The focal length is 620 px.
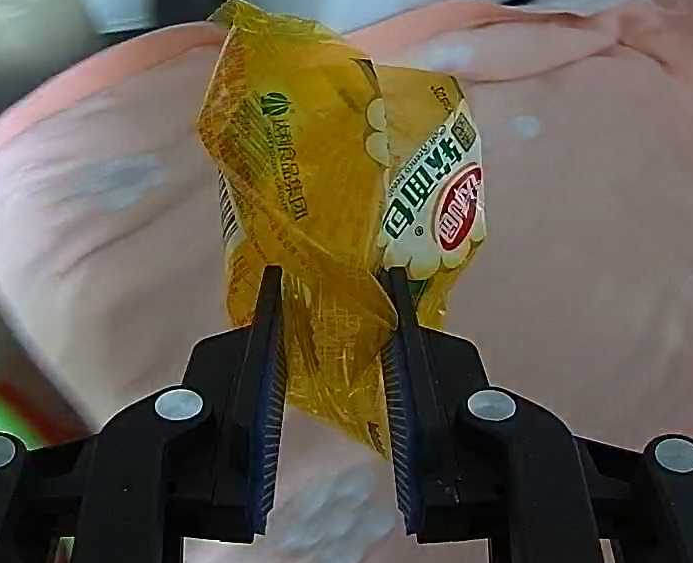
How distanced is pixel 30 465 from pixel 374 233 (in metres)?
0.071

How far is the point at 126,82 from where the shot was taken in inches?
12.56

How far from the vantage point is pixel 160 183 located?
294 mm

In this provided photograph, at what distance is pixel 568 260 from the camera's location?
0.332 m

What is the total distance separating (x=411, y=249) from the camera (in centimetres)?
11.8

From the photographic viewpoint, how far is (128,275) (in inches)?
10.49

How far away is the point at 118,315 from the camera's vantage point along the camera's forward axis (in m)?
0.258

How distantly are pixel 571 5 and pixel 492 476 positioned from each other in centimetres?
46.5

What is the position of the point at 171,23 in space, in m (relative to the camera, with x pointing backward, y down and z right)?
(-0.353, -0.159, -0.112)

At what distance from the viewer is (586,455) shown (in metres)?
0.075

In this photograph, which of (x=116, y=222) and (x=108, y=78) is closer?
(x=116, y=222)

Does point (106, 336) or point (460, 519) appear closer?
point (460, 519)

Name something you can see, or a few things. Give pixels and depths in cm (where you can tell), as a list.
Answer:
- crumpled yellow snack wrapper [332,175]
- pink cloth-covered table [682,185]: 39.3 cm

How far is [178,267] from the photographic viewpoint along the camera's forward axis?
0.274m

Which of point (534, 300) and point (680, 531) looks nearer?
point (680, 531)

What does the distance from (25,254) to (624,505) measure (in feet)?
0.927

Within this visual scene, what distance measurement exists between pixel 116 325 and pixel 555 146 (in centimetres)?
28.6

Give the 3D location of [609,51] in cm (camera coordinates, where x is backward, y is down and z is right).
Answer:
(-44.8, -17.9, 21.9)
